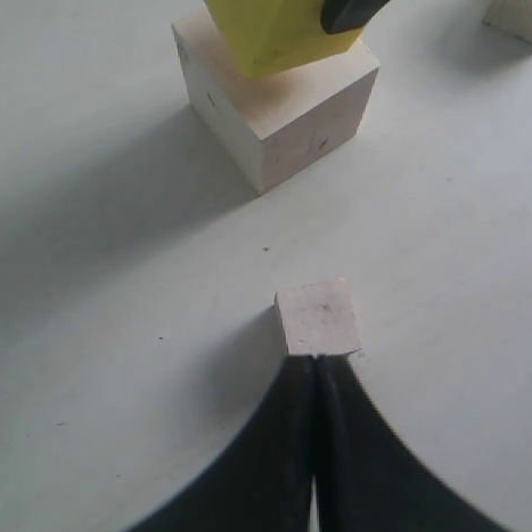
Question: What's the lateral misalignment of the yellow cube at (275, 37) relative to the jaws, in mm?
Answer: 17 millimetres to the left

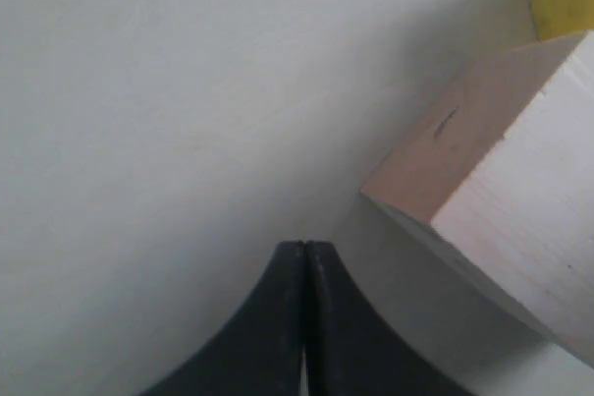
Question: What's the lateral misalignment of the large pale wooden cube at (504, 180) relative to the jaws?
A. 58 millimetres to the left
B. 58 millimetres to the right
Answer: B

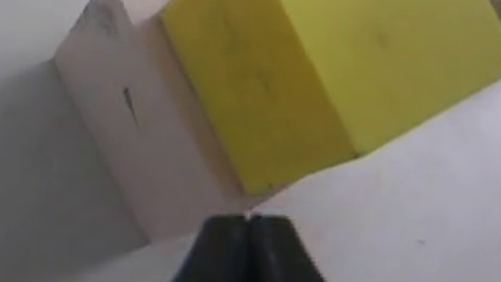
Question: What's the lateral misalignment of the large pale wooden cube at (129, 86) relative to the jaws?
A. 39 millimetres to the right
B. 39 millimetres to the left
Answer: B

